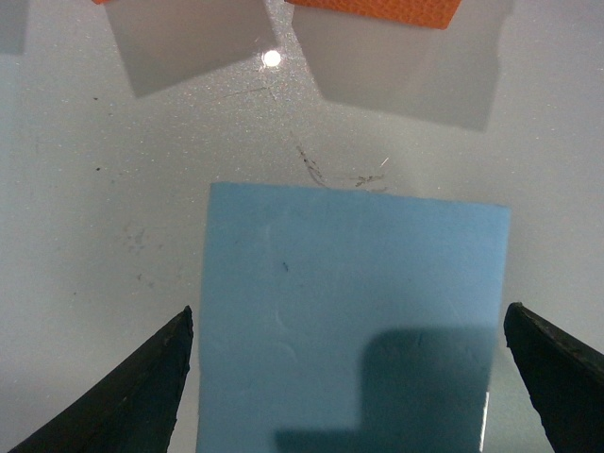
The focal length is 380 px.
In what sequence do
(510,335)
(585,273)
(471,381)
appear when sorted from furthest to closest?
(585,273) > (510,335) > (471,381)

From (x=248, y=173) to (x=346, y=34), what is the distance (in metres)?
0.064

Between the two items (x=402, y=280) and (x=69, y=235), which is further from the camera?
(x=69, y=235)

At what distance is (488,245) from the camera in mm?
73

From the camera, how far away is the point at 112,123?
0.149 meters

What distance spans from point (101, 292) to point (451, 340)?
5.24 inches

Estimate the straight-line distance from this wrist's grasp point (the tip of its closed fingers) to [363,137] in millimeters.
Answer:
71

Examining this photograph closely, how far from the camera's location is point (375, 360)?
0.074m

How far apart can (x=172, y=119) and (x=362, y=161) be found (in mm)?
76

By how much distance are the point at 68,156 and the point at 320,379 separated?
13.8 cm

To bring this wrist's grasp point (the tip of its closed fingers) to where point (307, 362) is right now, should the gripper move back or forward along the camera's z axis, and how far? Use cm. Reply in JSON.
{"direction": "back", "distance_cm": 2.6}

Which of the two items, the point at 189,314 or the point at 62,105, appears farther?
the point at 62,105

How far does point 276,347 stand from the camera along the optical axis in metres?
0.075

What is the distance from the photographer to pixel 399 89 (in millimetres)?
138

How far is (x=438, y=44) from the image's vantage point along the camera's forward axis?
0.137m

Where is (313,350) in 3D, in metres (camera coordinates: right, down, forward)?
(0.002, 0.024, 0.075)

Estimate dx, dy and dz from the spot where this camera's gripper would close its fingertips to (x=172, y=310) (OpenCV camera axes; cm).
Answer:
(-5.9, 0.9, 4.6)

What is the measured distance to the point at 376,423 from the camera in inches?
2.93

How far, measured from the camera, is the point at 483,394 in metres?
0.073

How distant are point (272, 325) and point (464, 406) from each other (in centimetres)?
4.1

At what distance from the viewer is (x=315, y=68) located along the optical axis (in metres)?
0.141

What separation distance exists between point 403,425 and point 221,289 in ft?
0.149

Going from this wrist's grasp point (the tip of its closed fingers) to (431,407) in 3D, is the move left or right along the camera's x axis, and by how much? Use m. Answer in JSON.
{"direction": "right", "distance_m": 0.018}

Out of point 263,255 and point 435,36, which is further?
point 435,36

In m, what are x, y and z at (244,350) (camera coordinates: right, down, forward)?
(-0.012, 0.024, 0.076)

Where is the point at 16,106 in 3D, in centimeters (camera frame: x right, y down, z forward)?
(-11.7, -5.1, 15.3)

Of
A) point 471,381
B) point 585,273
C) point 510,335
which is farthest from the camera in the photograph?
point 585,273
